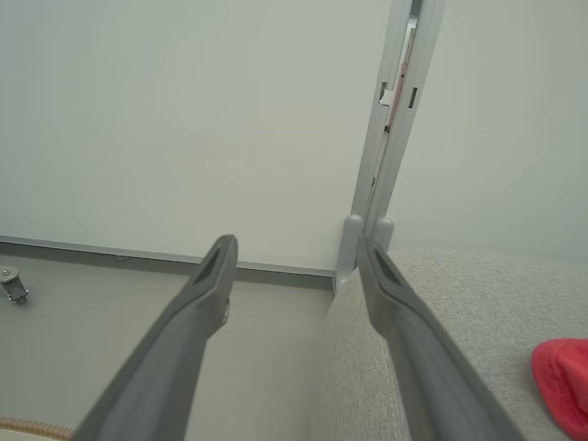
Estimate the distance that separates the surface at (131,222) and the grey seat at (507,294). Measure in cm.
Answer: 69.8
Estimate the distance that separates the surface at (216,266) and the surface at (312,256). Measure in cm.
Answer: 61.6
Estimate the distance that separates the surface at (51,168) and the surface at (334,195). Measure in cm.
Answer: 61.0
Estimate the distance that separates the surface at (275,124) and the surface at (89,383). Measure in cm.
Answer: 57.1
